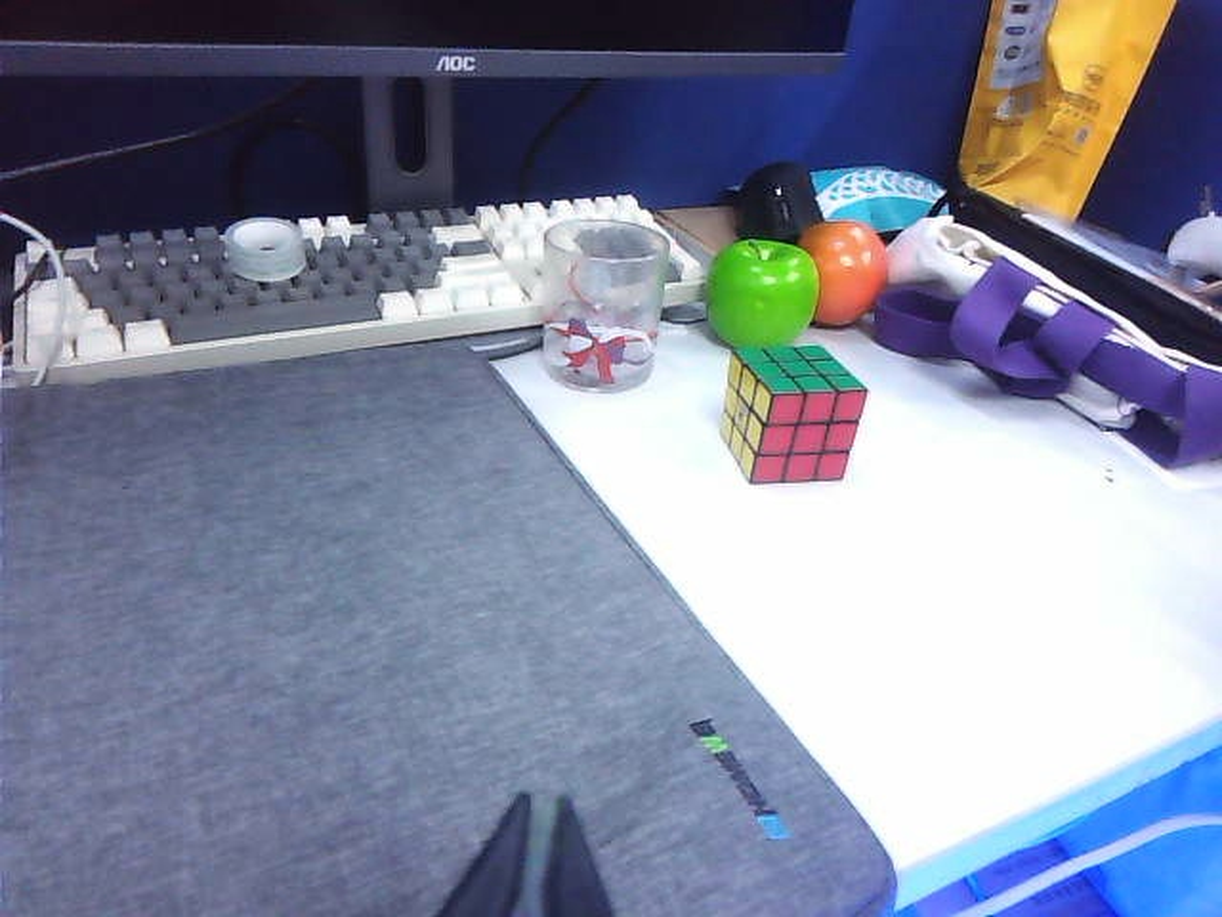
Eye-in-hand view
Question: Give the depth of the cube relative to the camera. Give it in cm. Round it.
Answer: approximately 45 cm

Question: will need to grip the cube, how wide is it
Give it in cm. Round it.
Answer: approximately 8 cm

